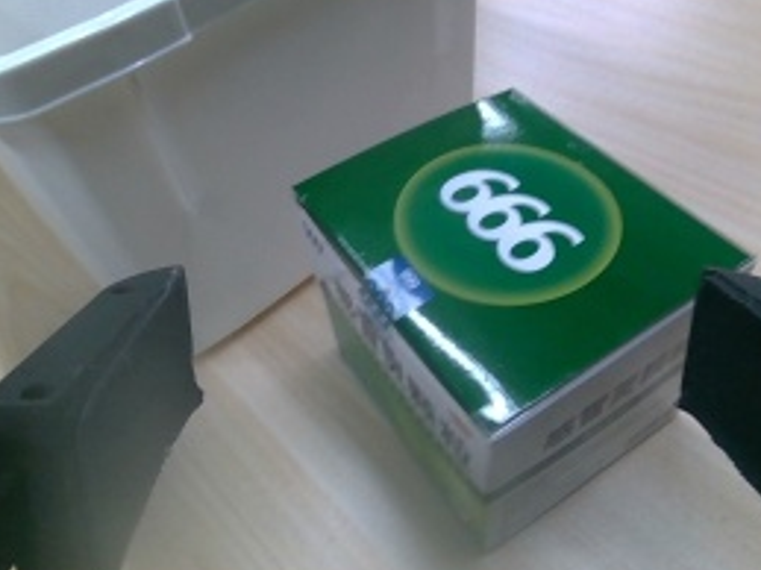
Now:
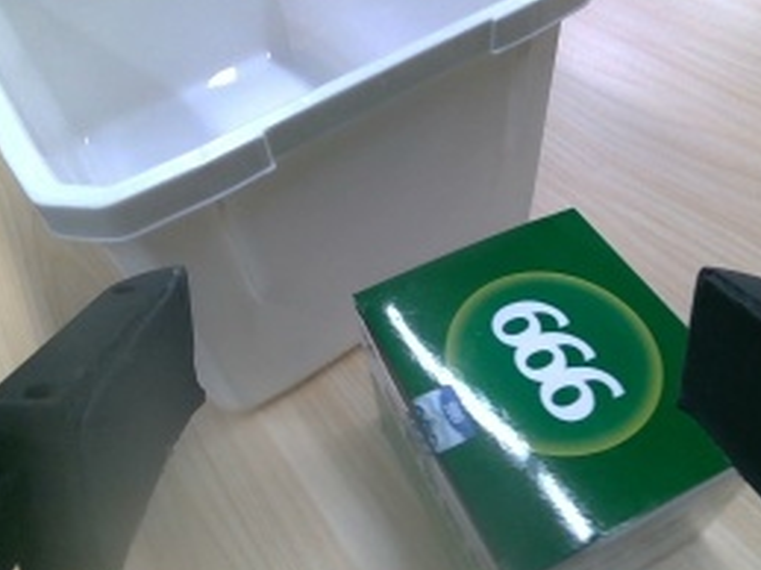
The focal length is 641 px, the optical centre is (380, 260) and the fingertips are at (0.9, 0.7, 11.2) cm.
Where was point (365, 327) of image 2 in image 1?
[308, 218]
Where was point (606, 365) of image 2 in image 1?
[563, 216]
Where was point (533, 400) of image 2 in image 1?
[490, 257]
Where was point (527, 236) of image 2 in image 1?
[469, 115]
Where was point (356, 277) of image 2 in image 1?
[295, 170]
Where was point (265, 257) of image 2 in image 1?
[192, 154]
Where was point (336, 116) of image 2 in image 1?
out of view
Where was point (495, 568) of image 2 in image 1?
[470, 423]
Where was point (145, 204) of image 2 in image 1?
[43, 73]
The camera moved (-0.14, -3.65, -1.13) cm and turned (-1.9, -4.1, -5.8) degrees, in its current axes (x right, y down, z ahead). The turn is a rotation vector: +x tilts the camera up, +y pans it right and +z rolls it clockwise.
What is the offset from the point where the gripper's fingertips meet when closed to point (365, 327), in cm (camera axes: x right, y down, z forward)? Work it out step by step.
Same point in image 1: (308, 218)
Lens distortion: small
Without the rotation = (308, 218) rotated by (1.9, 4.1, 5.8) degrees = (360, 192)
Parallax in y = 192 − 327 = -135 px
Pixels from centre = 192 − 260 = -68 px
Depth = (focal length × move down − pixels from centre × move ahead) ÷ parallax = (641 × (-3.65) − (-68) × (-1.13)) ÷ (-135) = (-2339.65 − 76.84) ÷ (-135) = -2416.49 ÷ (-135) = 17.9 cm
Right of the camera = (x − centre x) × depth ÷ focal length = (365 − 380) × 17.9 ÷ 641 = -0.4 cm
Down from the camera = (y − centre y) × depth ÷ focal length = (327 − 260) × 17.9 ÷ 641 = 1.9 cm
From the fingertips = (right, down, depth) − fingertips = (-0.4, 1.9, 17.9) − (0.9, 0.7, 11.2) = (-1.3, 1.2, 6.7) cm
Is that point where the fingertips would close? no
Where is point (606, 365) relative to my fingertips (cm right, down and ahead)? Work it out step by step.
Same point in image 1: (563, 216)
Lens distortion: small
Without the rotation = (563, 216) rotated by (1.9, 4.1, 5.8) degrees = (619, 215)
Parallax in y = 215 − 365 = -150 px
Pixels from centre = 215 − 260 = -45 px
Depth = (focal length × move down − pixels from centre × move ahead) ÷ parallax = (641 × (-3.65) − (-45) × (-1.13)) ÷ (-150) = (-2339.65 − 50.85) ÷ (-150) = -2390.5 ÷ (-150) = 15.9 cm
Right of the camera = (x − centre x) × depth ÷ focal length = (606 − 380) × 15.9 ÷ 641 = 5.6 cm
Down from the camera = (y − centre y) × depth ÷ focal length = (365 − 260) × 15.9 ÷ 641 = 2.6 cm
From the fingertips = (right, down, depth) − fingertips = (5.6, 2.6, 15.9) − (0.9, 0.7, 11.2) = (4.7, 1.9, 4.7) cm
Is that point where the fingertips would close? no
